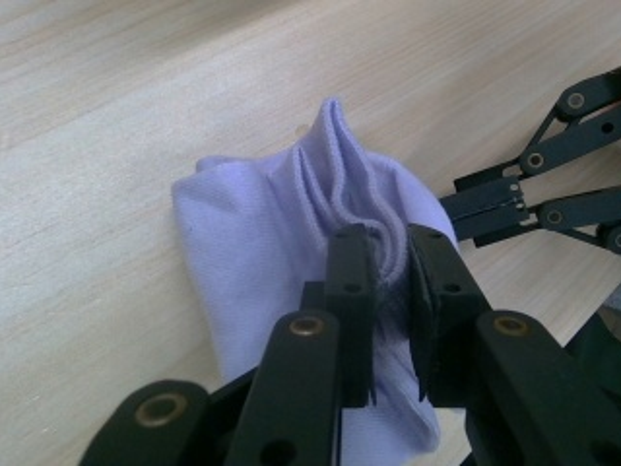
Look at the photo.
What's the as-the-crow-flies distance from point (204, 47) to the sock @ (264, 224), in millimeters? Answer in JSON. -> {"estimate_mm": 75}
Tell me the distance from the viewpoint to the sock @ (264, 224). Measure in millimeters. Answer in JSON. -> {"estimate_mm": 120}
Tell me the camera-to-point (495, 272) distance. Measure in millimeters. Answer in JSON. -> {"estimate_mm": 187}
